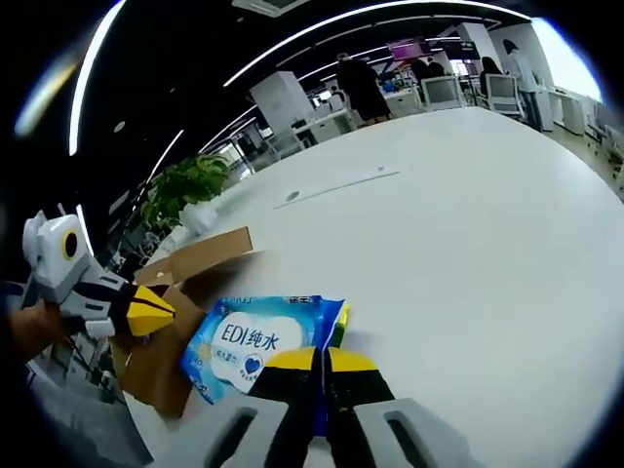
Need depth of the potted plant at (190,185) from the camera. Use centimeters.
Maybe 58.9 centimeters.
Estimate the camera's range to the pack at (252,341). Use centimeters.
Its depth is about 15.6 centimeters.
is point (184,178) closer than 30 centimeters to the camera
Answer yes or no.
No
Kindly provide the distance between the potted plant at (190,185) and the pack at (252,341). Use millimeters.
I get 660 millimeters.
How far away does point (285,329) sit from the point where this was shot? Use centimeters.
Somewhere near 15.6 centimeters.
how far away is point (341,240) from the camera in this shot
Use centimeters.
Roughly 26.6 centimeters from the viewpoint.
